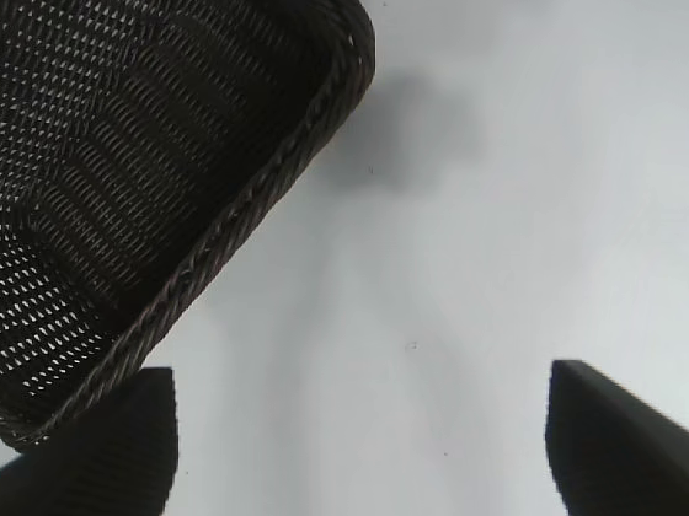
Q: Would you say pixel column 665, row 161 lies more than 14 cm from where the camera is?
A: Yes
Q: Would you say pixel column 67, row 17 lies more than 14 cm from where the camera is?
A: Yes
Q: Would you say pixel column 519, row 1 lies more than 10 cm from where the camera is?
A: Yes
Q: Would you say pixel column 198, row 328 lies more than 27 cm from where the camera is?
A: Yes
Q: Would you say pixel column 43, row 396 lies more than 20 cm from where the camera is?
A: Yes
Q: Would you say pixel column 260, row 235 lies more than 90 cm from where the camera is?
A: No
